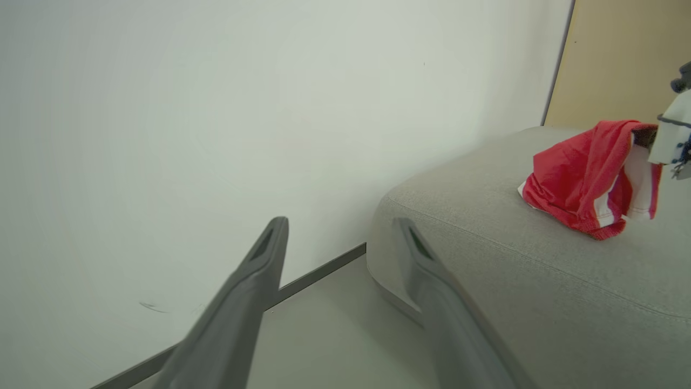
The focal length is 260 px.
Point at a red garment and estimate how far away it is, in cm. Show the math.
Location: (591, 184)
Endpoints: (577, 135), (621, 231)
Apparent size = √((621 - 577)² + (231 - 135)²) = 106 px
Real size ≈ 16.1 cm
Distance = focal length · real size / apparent size = 260 · 16.1 / 106 = 39.5 cm
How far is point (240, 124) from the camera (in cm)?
54.7
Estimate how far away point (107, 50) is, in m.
0.388
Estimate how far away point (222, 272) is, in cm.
63.3
